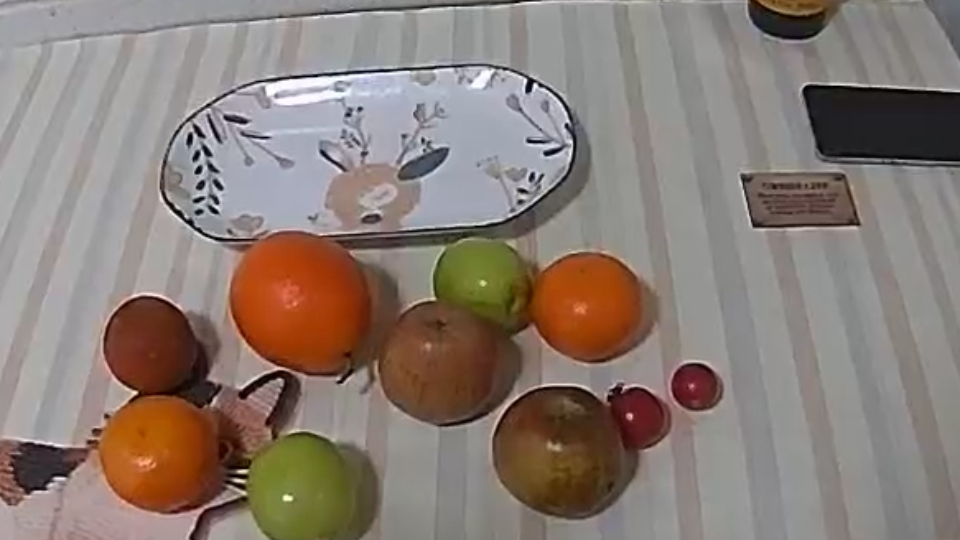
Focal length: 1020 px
Could the gripper sweep through the whole left half of the photo and hit the part of the flowery plate at (223, 168)?
Yes.
Hit the flowery plate at (223, 168) from its left side, as seen in the image: would it move toward the picture's middle?
Yes.
